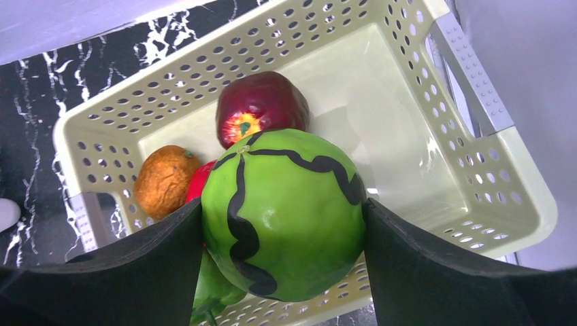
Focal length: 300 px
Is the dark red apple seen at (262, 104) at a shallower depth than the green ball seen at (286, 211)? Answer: No.
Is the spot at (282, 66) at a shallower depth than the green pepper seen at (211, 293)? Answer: No.
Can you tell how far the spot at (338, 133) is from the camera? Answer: 26.9 cm.
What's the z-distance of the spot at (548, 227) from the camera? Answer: 16.2 cm or so.
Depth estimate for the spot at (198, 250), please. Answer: Depth: 12.3 cm.
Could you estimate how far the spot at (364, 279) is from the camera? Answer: 20.5 cm, roughly.
